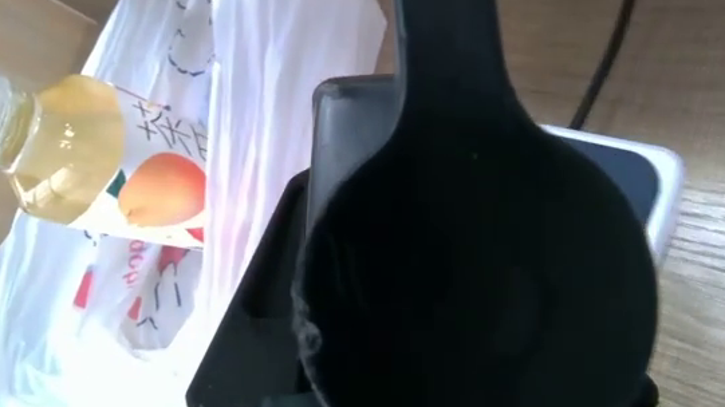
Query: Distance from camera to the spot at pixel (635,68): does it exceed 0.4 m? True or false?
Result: false
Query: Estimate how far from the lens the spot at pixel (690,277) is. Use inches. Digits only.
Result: 6.8
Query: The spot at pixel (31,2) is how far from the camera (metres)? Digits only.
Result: 0.480
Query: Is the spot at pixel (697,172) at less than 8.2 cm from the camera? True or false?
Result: false
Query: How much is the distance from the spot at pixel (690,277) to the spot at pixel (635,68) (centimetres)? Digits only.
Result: 9.6
